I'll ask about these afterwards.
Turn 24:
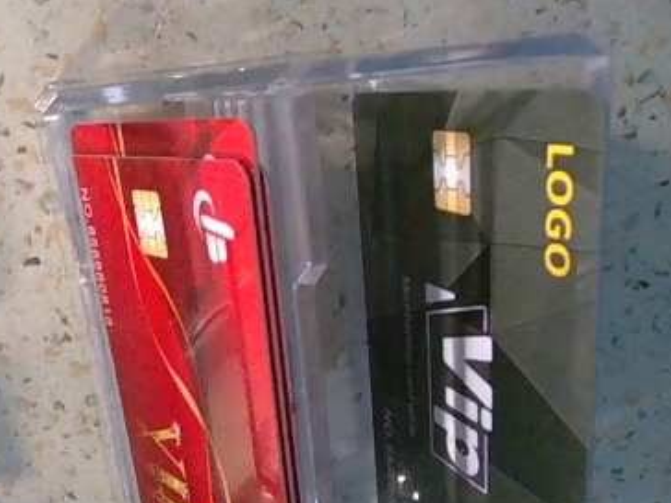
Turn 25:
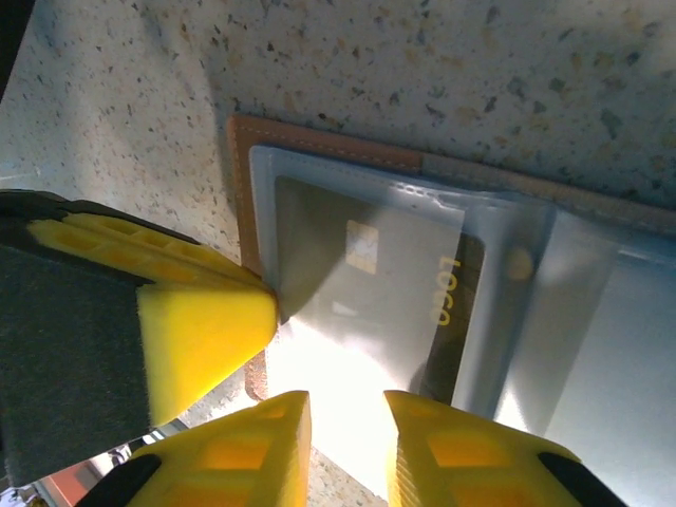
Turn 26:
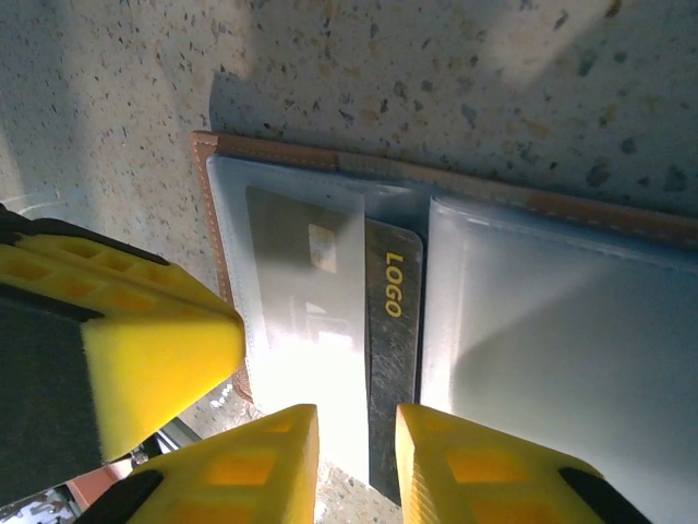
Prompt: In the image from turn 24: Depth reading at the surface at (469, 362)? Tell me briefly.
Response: 4.1 in, roughly.

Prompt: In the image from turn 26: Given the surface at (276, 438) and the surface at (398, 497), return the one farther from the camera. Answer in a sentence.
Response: It would be the surface at (398, 497).

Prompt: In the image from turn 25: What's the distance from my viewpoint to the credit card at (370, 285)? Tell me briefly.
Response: About 3.6 in.

